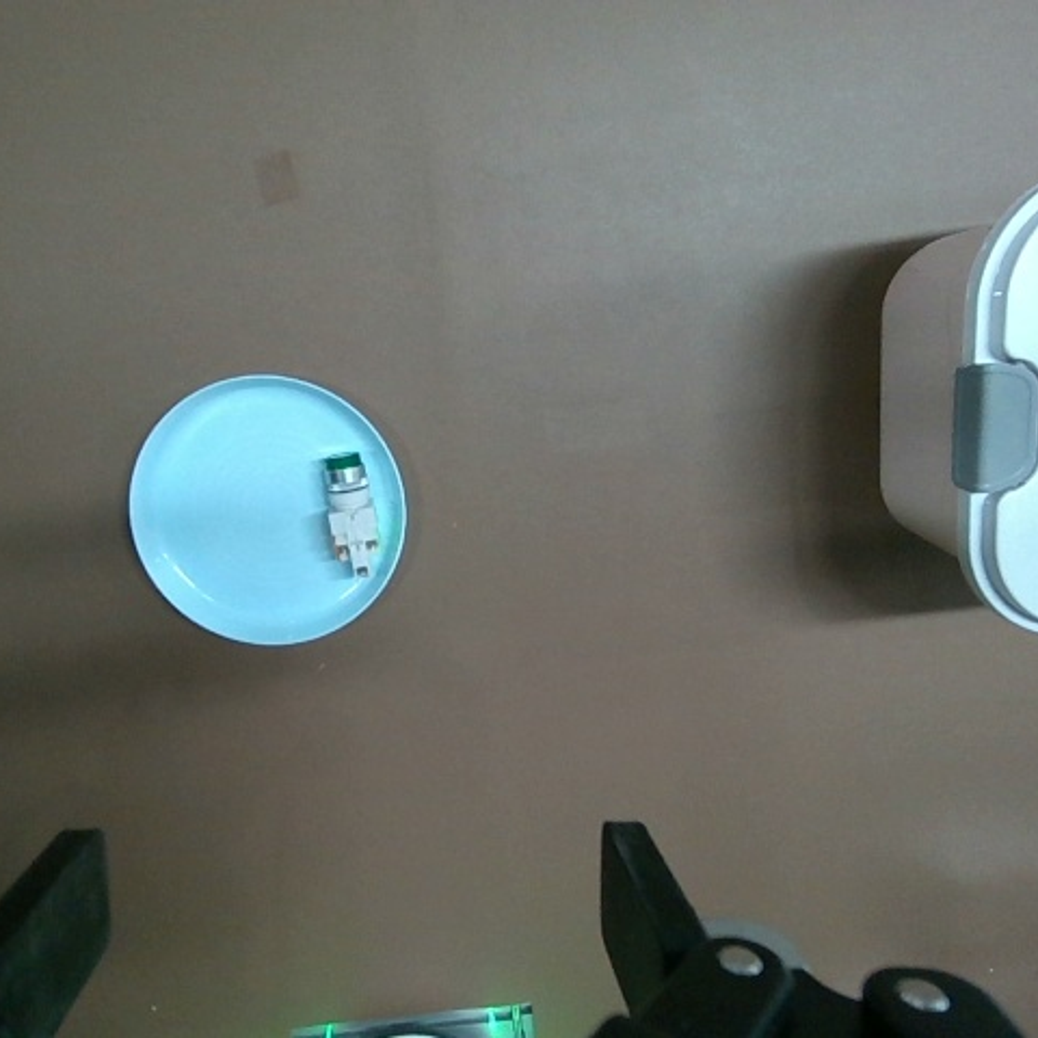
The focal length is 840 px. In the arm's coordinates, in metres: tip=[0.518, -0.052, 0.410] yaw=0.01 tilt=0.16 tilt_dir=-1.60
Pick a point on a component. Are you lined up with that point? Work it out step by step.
Component: pixel (344, 513)
Going straight down, the gripper lands at: (399, 474)
Offset right in the picture ≈ -0.035 m
Offset up in the picture ≈ -0.021 m
Picture right, in the arm's axes = (cos(yaw), sin(yaw)) = (cos(0.01), sin(0.01)) = (1.000, 0.010)
Picture up, in the arm's axes = (-sin(yaw), cos(yaw)) = (-0.010, 1.000)
Move = offset right × picture right + offset up × picture up = -0.035 × (1.000, 0.010) + (-0.021) × (-0.010, 1.000) = (-0.035, -0.021) m
Goal = tip + move = (0.518, -0.052) + (-0.035, -0.021) = (0.483, -0.073) m
Distance to move = √((-0.035)² + (-0.021)²) = 0.041 m
Lined up (within 0.02 m)? 0.041 ≥ 0.02, so no
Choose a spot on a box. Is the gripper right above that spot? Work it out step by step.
Box: pixel (1006, 431)
Going straight down, the gripper lands at: (399, 474)
Offset right in the picture ≈ 0.305 m
Offset up in the picture ≈ 0.040 m
Picture right, in the arm's axes = (cos(yaw), sin(yaw)) = (cos(0.01), sin(0.01)) = (1.000, 0.010)
Picture up, in the arm's axes = (-sin(yaw), cos(yaw)) = (-0.010, 1.000)
Move = offset right × picture right + offset up × picture up = 0.305 × (1.000, 0.010) + 0.040 × (-0.010, 1.000) = (0.305, 0.043) m
Goal = tip + move = (0.518, -0.052) + (0.305, 0.043) = (0.823, -0.009) m
Distance to move = √(0.305² + 0.043²) = 0.308 m
Lined up (within 0.02 m)? 0.308 ≥ 0.02, so no
